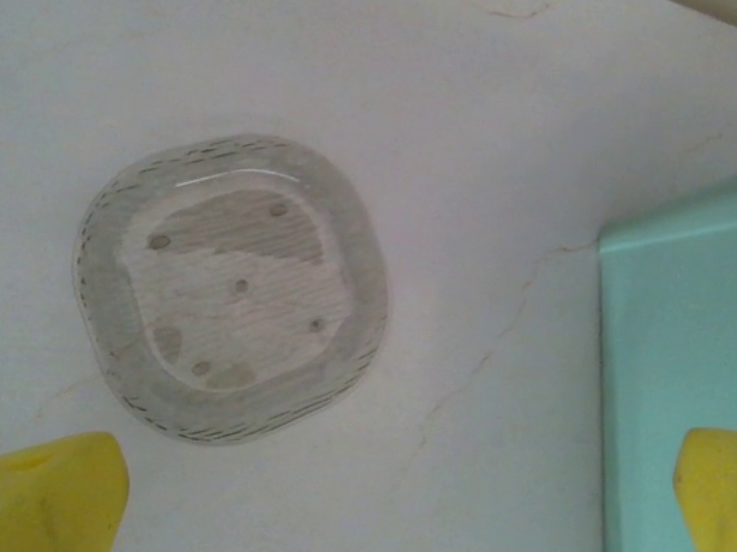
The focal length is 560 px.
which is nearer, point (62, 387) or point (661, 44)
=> point (62, 387)
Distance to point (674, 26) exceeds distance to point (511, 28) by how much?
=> 2.5 in
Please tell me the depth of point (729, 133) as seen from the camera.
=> 17.8 in
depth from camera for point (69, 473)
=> 3.3 in
